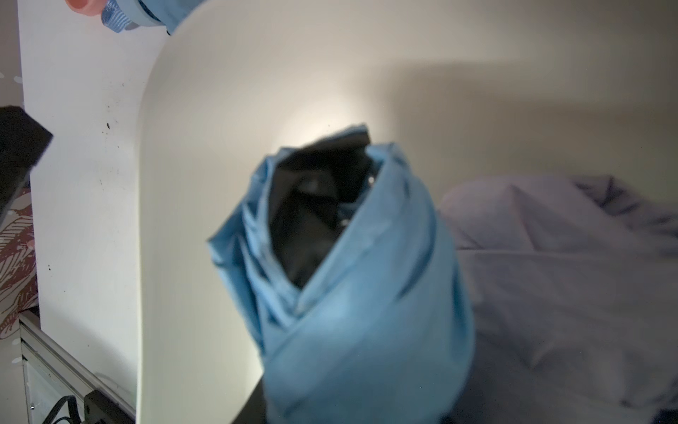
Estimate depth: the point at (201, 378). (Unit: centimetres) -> around 13.1 cm
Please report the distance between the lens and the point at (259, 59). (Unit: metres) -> around 0.093 m
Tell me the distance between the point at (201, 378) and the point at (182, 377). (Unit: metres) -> around 0.014 m
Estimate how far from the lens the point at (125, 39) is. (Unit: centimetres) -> around 20.4 cm
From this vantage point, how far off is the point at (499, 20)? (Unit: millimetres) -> around 99 mm
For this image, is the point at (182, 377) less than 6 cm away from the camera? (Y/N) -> N
